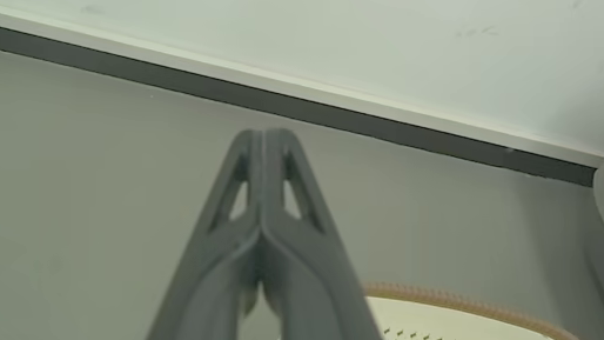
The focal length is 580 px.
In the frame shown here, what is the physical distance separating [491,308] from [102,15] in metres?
0.57

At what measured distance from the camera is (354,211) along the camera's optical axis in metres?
0.74

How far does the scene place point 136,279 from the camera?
23.24 inches

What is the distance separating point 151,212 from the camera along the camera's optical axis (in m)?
0.65

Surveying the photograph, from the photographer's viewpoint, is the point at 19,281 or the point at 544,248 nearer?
the point at 19,281

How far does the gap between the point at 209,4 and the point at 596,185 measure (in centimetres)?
53.9

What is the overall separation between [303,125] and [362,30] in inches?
6.44

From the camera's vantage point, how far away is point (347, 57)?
2.461 feet

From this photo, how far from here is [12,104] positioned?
689 mm

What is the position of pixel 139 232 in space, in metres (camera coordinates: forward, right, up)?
(0.628, -0.179, -0.069)

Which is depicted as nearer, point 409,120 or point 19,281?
point 19,281

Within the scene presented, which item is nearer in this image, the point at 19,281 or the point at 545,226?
the point at 19,281

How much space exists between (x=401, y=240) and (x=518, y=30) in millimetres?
305

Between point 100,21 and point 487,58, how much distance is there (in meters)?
0.51

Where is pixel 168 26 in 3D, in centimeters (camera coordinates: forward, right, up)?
(71.9, -17.1, 18.8)

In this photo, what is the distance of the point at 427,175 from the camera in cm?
83.2

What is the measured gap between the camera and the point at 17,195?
60.8cm

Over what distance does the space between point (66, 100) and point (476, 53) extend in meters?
0.54

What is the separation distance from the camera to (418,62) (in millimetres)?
754

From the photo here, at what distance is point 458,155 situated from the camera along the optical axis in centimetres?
86.8

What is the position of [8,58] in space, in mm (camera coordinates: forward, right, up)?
(733, -397, 152)
